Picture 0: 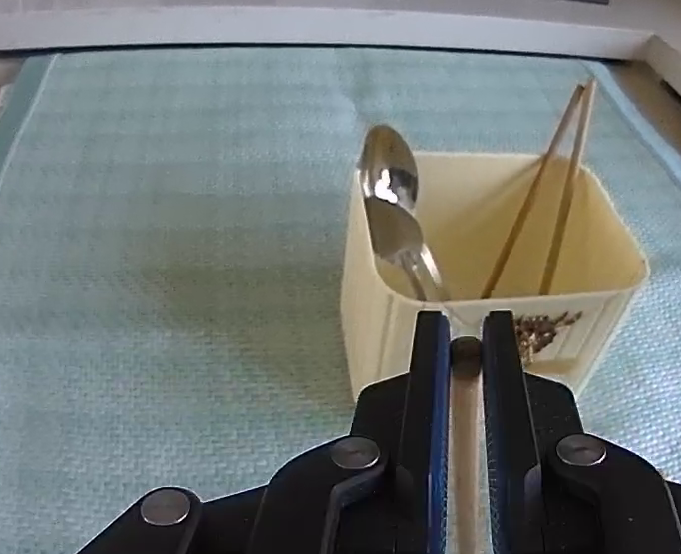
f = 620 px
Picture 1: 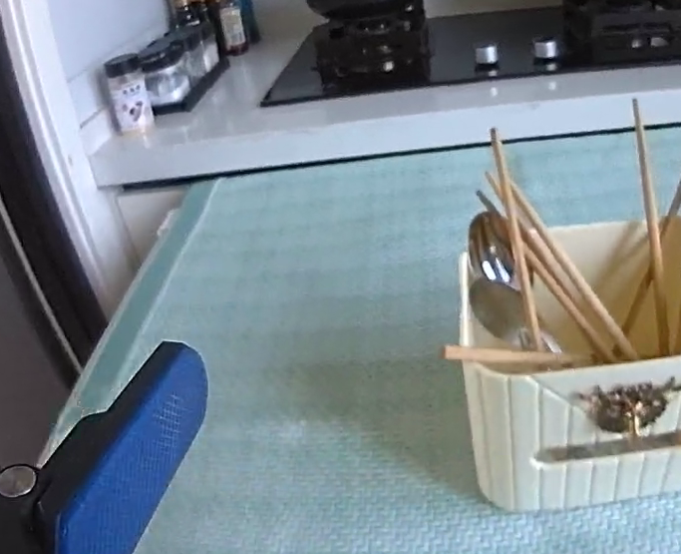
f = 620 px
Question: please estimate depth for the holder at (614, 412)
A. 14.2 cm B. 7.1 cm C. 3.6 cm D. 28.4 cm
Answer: D

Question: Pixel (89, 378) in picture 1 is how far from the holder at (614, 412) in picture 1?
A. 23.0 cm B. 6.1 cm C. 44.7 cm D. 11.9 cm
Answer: C

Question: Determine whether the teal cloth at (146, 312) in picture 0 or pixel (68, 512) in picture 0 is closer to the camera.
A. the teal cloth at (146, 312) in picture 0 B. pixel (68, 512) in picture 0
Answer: B

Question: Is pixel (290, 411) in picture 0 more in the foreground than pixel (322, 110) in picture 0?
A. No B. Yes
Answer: B

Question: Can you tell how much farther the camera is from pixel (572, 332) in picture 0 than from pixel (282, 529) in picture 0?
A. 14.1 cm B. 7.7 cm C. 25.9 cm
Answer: C

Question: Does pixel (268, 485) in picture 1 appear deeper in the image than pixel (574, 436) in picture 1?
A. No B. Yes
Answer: B

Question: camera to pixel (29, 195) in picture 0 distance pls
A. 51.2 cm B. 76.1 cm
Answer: A

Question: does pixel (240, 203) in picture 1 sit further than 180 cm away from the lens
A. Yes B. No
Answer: B

